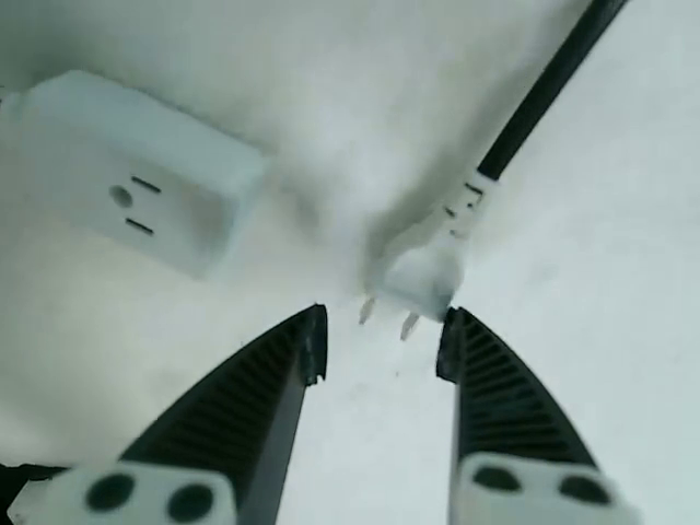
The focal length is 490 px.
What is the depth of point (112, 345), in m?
0.17
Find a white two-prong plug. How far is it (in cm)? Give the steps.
Position in the image: (417, 273)
Opposite edges: (396, 236), (463, 269)
Span in pixels = √((463 − 396)² + (269 − 236)²) = 75 px
True span ≈ 1.8 cm
Distance = focal length × true span ÷ span in pixels = 490 × 1.8 ÷ 75 = 11.8 cm
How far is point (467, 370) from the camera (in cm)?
10.2
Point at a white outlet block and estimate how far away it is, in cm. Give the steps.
Position in the image: (132, 170)
Opposite edges: (90, 227), (153, 99)
Span in pixels = √((153 − 90)² + (227 − 99)²) = 143 px
True span ≈ 3.1 cm
Distance = focal length × true span ÷ span in pixels = 490 × 3.1 ÷ 143 = 10.6 cm
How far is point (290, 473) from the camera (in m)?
0.20
